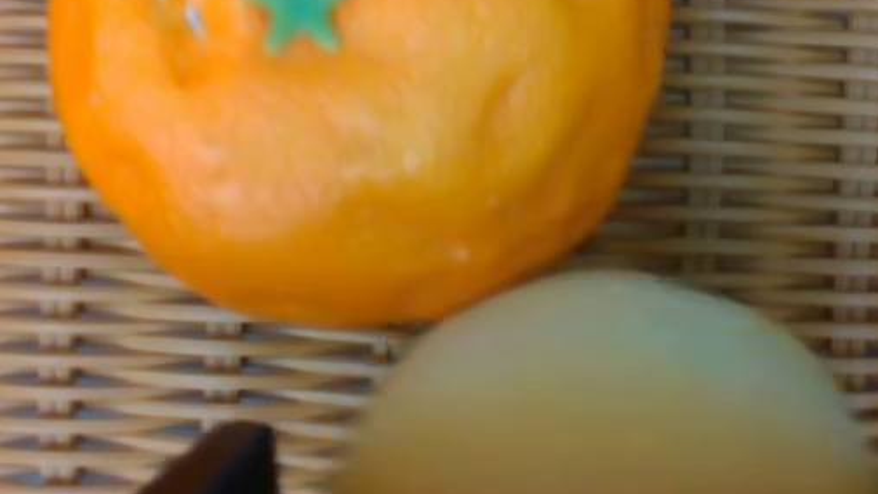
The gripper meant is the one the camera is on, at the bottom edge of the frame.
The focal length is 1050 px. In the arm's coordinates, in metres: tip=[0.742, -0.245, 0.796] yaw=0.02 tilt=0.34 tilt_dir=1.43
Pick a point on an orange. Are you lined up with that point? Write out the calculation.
Orange: pixel (348, 40)
Where the gripper would land: (567, 381)
Error right in the image ≈ -0.026 m
Error up in the image ≈ 0.049 m
Image right, in the arm's axes = (cos(yaw), sin(yaw)) = (cos(0.02), sin(0.02)) = (1.000, 0.020)
Image up, in the arm's axes = (-sin(yaw), cos(yaw)) = (-0.020, 1.000)
Move = error right × image right + error up × image up = -0.026 × (1.000, 0.020) + 0.049 × (-0.020, 1.000) = (-0.027, 0.048) m
Goal = tip + move = (0.742, -0.245) + (-0.027, 0.048) = (0.715, -0.197) m
Distance to move = √((-0.027)² + 0.048²) = 0.055 m
Lined up (within 0.02 m)? 0.055 ≥ 0.02, so no
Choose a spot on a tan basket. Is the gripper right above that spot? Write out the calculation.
Tan basket: pixel (833, 94)
Where the gripper would land: (567, 381)
Error right in the image ≈ 0.043 m
Error up in the image ≈ 0.045 m
Image right, in the arm's axes = (cos(yaw), sin(yaw)) = (cos(0.02), sin(0.02)) = (1.000, 0.020)
Image up, in the arm's axes = (-sin(yaw), cos(yaw)) = (-0.020, 1.000)
Move = error right × image right + error up × image up = 0.043 × (1.000, 0.020) + 0.045 × (-0.020, 1.000) = (0.042, 0.046) m
Goal = tip + move = (0.742, -0.245) + (0.042, 0.046) = (0.784, -0.199) m
Distance to move = √(0.042² + 0.046²) = 0.062 m
Lined up (within 0.02 m)? 0.062 ≥ 0.02, so no
